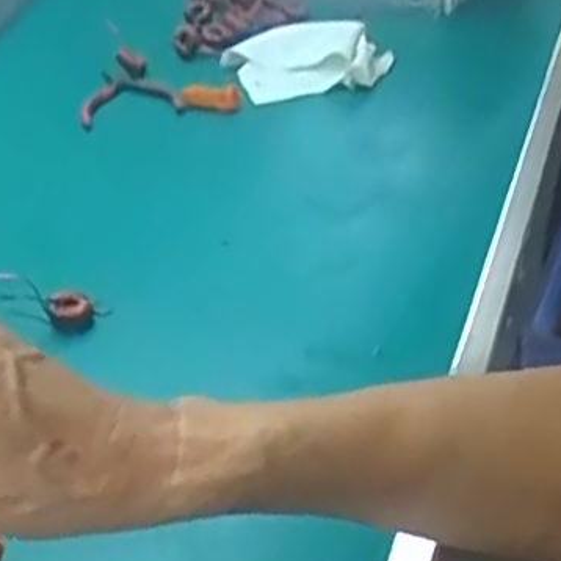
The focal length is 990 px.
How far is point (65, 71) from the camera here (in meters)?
0.854

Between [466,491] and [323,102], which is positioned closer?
[466,491]

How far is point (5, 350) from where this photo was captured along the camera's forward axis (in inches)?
13.68

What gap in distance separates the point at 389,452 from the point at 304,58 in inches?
21.87

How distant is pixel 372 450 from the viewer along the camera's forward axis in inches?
14.44

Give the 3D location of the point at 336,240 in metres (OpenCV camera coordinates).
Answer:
(0.037, -0.027, 0.660)

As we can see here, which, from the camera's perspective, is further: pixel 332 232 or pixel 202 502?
pixel 332 232

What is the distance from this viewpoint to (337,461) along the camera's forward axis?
1.202 ft

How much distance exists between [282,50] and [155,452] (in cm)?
59.8

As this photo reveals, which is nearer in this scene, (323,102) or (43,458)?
(43,458)

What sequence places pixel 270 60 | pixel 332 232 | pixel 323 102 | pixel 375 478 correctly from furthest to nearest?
pixel 270 60 → pixel 323 102 → pixel 332 232 → pixel 375 478

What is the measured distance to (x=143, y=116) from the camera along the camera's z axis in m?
0.829

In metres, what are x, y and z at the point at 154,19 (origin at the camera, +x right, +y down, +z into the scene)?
(-0.121, -0.250, 0.950)

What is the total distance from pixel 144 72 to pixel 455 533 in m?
0.589

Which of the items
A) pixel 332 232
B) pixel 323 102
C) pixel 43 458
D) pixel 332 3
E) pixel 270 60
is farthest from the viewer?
pixel 332 3

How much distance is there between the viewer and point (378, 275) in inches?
24.85

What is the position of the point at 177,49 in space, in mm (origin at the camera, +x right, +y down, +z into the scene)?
(-93, -210, 899)

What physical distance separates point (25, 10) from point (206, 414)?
74.1 centimetres

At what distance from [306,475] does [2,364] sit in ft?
0.380

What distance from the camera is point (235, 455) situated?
1.161 ft

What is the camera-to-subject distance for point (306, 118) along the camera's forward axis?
0.799 m

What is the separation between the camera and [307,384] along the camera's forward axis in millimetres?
556
